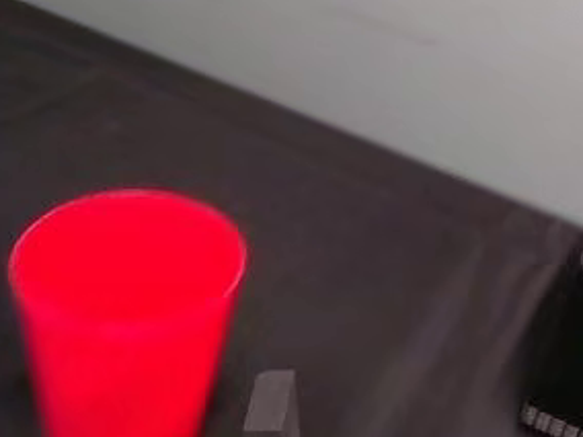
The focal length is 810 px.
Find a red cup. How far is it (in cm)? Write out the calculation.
Position in the image: (124, 333)
Edge pixels: (18, 315), (216, 370)
Apparent size = √((216 − 18)² + (370 − 315)²) = 205 px
Real size ≈ 5.7 cm
Depth = focal length × real size ÷ apparent size = 810 × 5.7 ÷ 205 = 22.5 cm
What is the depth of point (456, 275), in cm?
39.3
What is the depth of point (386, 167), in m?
0.470
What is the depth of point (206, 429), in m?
0.286
